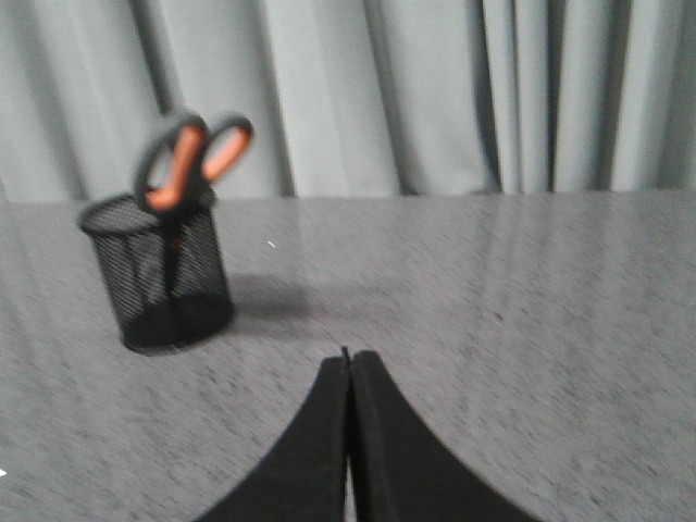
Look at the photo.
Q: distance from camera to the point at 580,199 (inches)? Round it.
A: Around 21 in.
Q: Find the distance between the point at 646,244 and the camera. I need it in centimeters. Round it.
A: Around 44 cm.
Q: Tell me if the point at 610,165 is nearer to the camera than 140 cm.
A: Yes.
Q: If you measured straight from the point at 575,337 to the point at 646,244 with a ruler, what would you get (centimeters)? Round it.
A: Around 16 cm.
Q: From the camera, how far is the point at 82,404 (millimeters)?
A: Around 329 mm.
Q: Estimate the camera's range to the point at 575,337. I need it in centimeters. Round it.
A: Around 34 cm.
